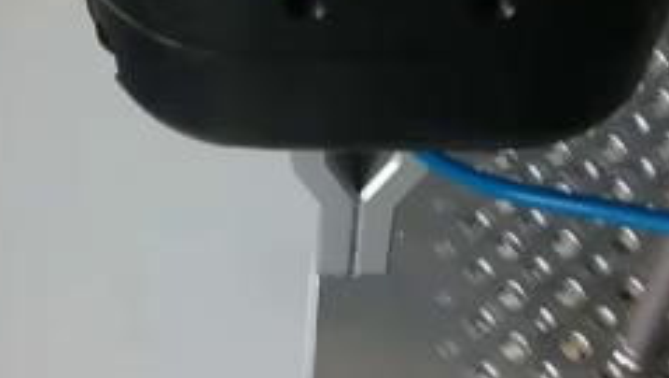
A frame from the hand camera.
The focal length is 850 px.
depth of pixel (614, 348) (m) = 0.293
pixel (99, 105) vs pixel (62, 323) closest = pixel (62, 323)
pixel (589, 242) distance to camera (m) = 0.314
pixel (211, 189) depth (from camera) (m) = 0.359
